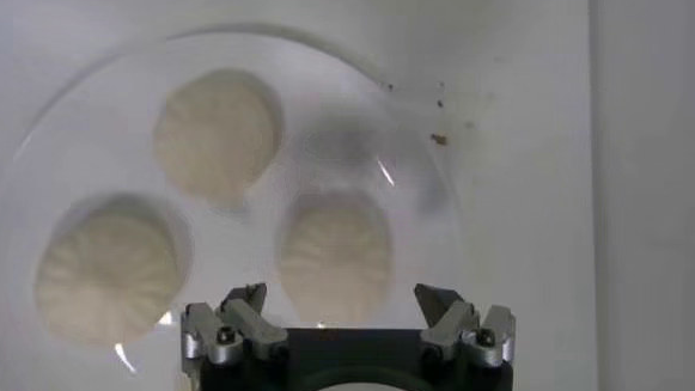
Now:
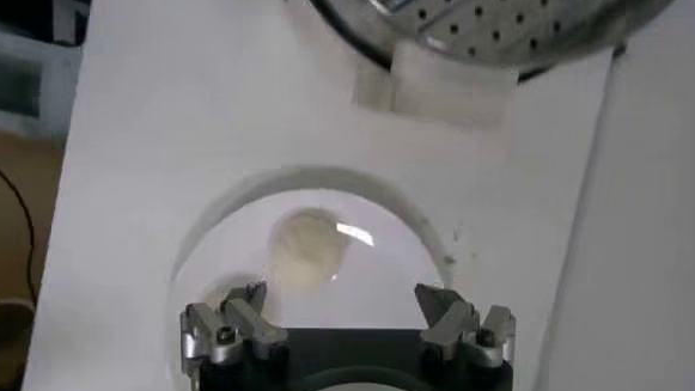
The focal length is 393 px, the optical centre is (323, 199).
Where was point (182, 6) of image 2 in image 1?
out of view
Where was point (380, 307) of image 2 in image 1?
[354, 222]
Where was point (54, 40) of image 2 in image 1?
out of view
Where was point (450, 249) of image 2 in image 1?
[437, 123]
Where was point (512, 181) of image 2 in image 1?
[500, 20]
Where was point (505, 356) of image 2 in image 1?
on the gripper
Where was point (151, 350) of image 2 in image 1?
out of view
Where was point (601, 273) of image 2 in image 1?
[652, 114]
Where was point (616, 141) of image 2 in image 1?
out of view
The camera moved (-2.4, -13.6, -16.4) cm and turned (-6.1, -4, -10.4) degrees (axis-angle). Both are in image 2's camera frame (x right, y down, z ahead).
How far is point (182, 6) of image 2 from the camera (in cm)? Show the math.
In image 1: out of view, so can't triangulate
Depth by eye ≈ 41.7 cm
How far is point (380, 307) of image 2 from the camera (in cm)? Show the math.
In image 1: (354, 222)
Lens distortion: small
With the camera's turn undone = (354, 222) rotated by (6.1, 4, 10.4) degrees = (381, 188)
Shift in y = 188 − 307 = -119 px
Pixels from centre = 188 − 199 = -11 px
Depth = (focal length × move down − pixels from centre × move ahead) / shift = (393 × (-13.6) − (-11) × (-16.4)) / (-119) = (-5344.8 − 180.4) / (-119) = -5525.2 / (-119) = 46.4 cm
